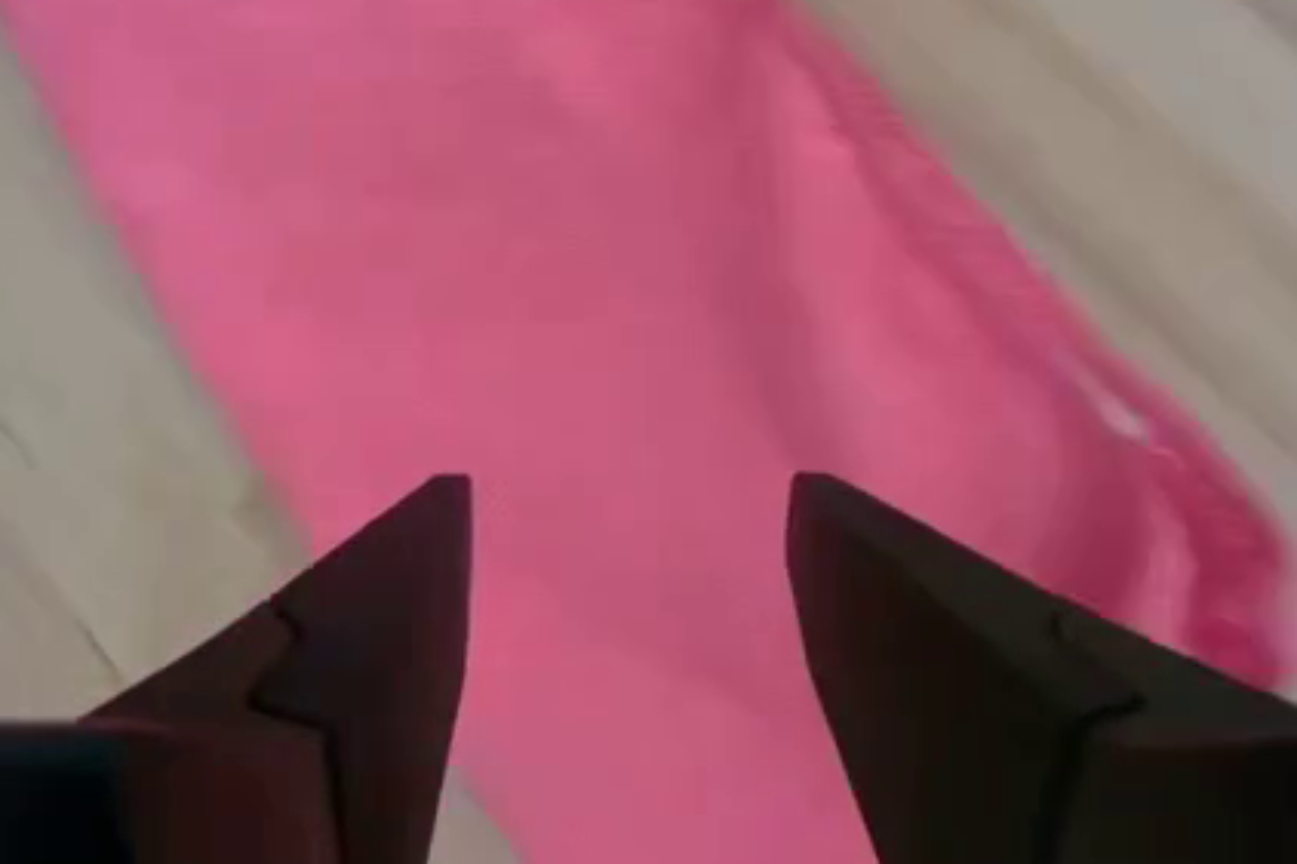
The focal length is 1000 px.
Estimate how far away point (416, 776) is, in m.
0.08
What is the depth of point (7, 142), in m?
0.24
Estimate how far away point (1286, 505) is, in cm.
16.7
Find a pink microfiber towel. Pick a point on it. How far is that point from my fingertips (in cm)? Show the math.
Where the fingertips would meet: at (647, 512), depth ~ 10.9 cm
Pink microfiber towel: at (563, 247), depth ~ 20.0 cm
Forward = object depth - fingertip depth = 20.0 - 10.9 = 9.1 cm
Right of the fingertips ~ -0.8 cm
Down from the fingertips ~ -3.7 cm
Total distance = sqrt(forward**2 + right**2 + down**2) = sqrt(9.1**2 + (-0.8)**2 + (-3.7)**2) = 9.9 cm
